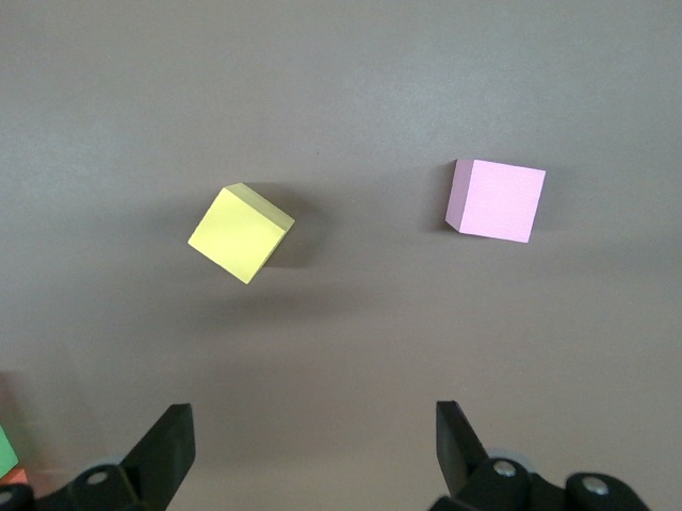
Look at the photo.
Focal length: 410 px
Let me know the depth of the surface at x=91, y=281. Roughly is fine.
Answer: 429 millimeters
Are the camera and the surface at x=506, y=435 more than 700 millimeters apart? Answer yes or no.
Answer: no
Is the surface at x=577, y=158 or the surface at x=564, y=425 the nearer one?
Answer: the surface at x=577, y=158
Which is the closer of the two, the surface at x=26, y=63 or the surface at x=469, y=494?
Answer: the surface at x=469, y=494
